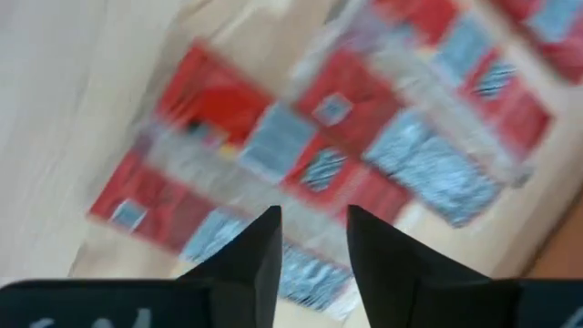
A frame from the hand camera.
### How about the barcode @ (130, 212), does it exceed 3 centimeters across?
no

